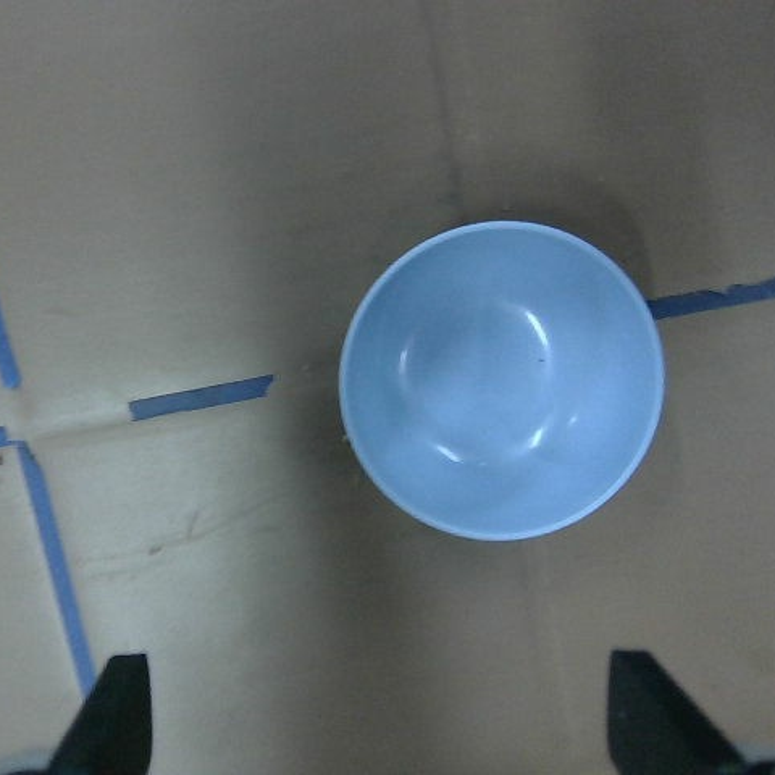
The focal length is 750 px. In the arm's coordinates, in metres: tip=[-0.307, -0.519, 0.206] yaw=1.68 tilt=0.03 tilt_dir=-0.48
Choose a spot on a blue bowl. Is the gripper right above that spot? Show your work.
Blue bowl: pixel (502, 380)
Where the gripper would land: (356, 449)
Gap right in the picture ≈ 0.070 m
Gap up in the picture ≈ 0.036 m
Picture right, in the arm's axes = (cos(yaw), sin(yaw)) = (cos(1.68), sin(1.68)) = (-0.109, 0.994)
Picture up, in the arm's axes = (-sin(yaw), cos(yaw)) = (-0.994, -0.109)
Move = gap right * picture right + gap up * picture up = 0.070 * (-0.109, 0.994) + 0.036 * (-0.994, -0.109) = (-0.043, 0.066) m
New position = tip + move = (-0.307, -0.519) + (-0.043, 0.066) = (-0.350, -0.453) m
Distance to move = sqrt((-0.043)^2 + 0.066^2) = 0.079 m
Lined up (within 0.02 m)? 0.079 >= 0.02, so no
